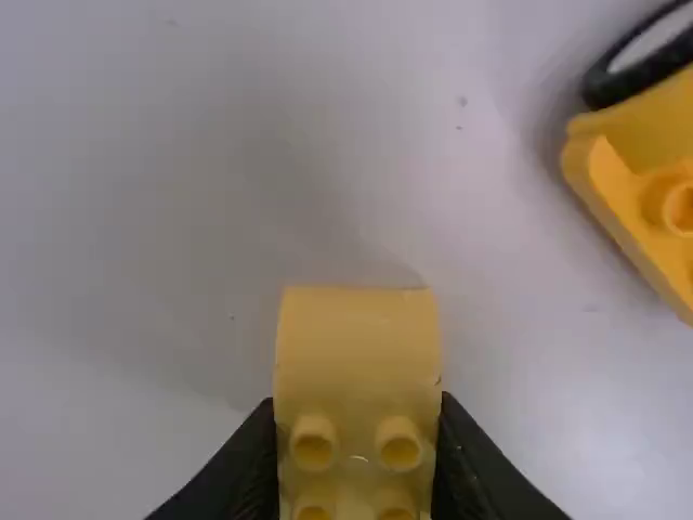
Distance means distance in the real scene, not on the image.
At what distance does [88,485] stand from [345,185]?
10.3cm

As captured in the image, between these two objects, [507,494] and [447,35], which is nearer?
[507,494]

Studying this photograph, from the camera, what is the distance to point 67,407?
103 millimetres

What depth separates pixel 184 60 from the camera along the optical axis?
0.264 ft

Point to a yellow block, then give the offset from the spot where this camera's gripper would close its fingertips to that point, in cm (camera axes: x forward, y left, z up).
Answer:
(357, 351), offset (-2.1, 0.0, 1.9)

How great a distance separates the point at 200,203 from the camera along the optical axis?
3.49 inches

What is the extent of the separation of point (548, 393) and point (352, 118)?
3.15 inches

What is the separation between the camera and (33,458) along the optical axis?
0.107 m

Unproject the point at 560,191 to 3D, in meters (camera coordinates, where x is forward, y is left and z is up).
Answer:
(0.089, -0.043, 0.015)

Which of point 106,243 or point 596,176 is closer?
point 596,176

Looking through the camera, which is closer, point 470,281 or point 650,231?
point 650,231

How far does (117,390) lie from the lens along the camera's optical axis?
0.102m

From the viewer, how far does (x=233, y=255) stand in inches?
3.62

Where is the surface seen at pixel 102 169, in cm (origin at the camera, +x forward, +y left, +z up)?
(8.6, 5.2, 1.9)

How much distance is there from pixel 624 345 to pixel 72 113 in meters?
0.131

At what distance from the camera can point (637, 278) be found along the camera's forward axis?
95 mm

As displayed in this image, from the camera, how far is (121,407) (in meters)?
0.103

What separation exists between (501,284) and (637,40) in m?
0.052
